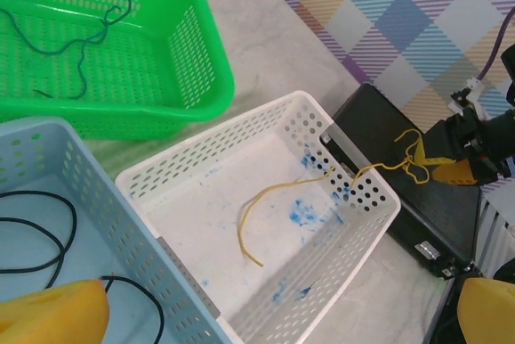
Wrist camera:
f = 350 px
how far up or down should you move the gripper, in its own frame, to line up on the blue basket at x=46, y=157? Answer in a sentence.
The gripper should go 5.7 centimetres down.
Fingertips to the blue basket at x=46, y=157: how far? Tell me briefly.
Looks like 30.8 centimetres.
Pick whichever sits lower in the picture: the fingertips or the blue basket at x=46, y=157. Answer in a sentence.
The fingertips are lower in the picture.
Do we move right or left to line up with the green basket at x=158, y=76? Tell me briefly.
Confirmed: left.
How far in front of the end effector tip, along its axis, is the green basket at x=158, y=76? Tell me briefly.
Estimated 41.2 centimetres.
